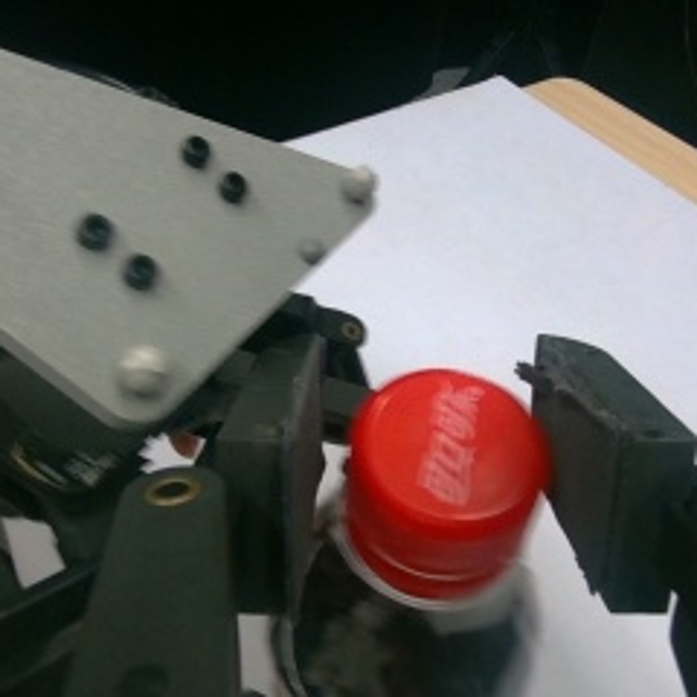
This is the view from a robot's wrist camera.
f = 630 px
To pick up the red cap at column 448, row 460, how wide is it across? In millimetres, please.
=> 32 millimetres.
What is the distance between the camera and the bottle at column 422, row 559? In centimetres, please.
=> 9.9 centimetres.
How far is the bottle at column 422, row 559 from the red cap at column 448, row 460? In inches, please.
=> 0.6 inches.
